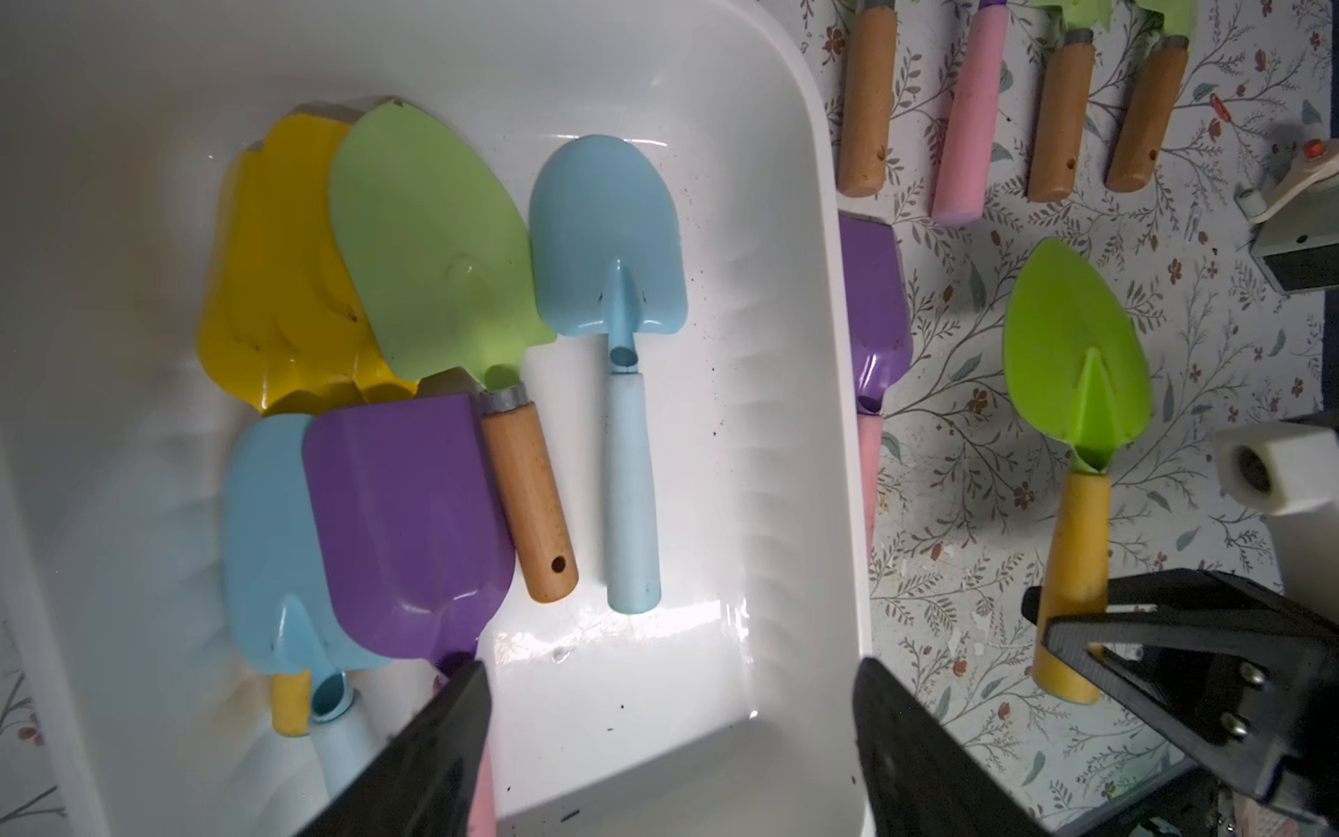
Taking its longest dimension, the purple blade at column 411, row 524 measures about 0.094 meters.
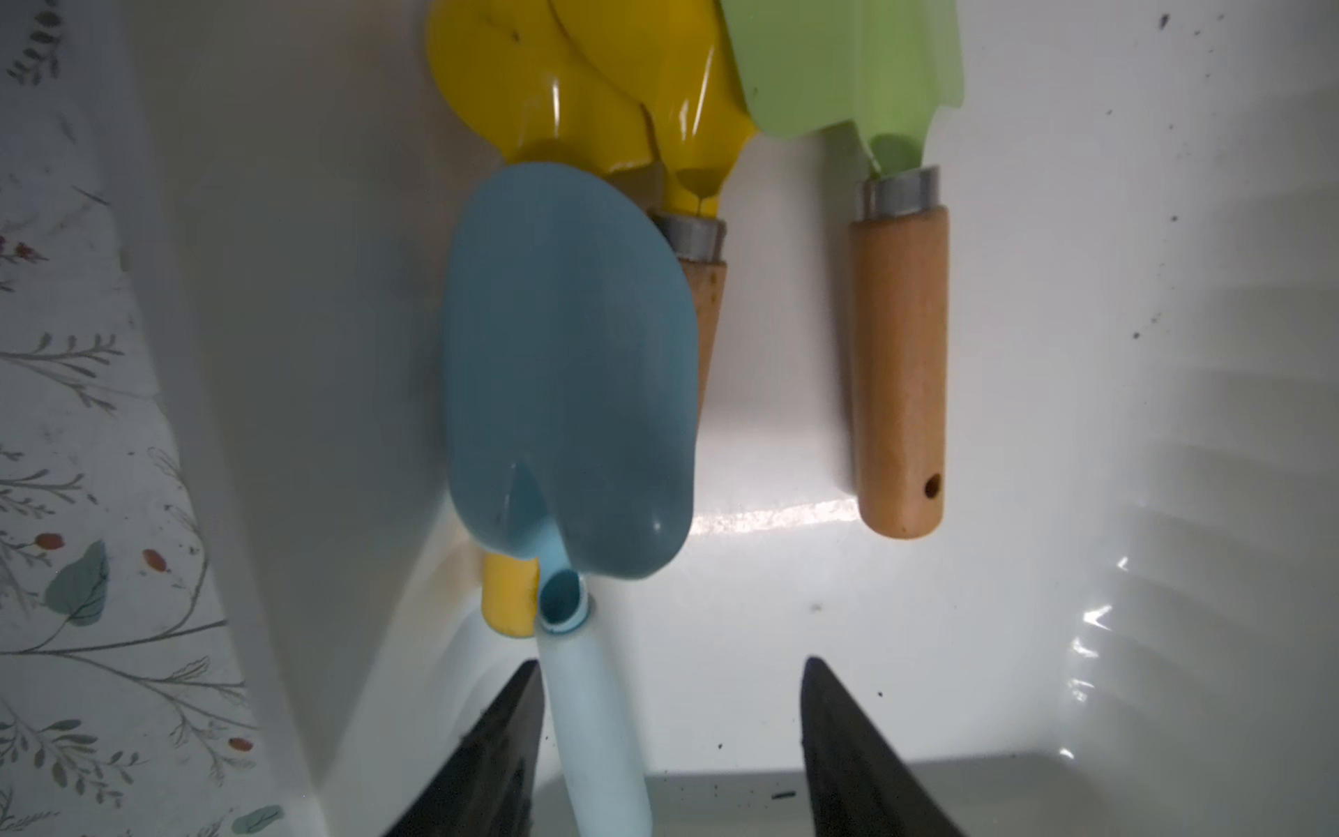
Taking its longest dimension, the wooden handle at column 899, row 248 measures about 0.076 meters.
